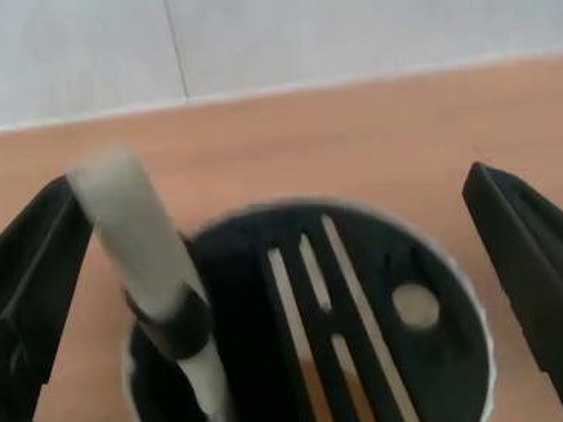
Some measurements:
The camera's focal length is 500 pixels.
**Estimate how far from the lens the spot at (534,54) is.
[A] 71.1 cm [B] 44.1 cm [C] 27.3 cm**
[A] 71.1 cm

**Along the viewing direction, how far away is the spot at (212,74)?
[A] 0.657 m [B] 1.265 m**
[A] 0.657 m

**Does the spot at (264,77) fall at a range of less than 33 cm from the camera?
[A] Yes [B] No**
[B] No

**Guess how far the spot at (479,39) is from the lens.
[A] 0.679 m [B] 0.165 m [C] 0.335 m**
[A] 0.679 m

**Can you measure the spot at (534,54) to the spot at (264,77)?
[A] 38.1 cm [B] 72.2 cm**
[A] 38.1 cm

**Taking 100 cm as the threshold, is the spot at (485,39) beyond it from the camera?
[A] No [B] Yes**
[A] No

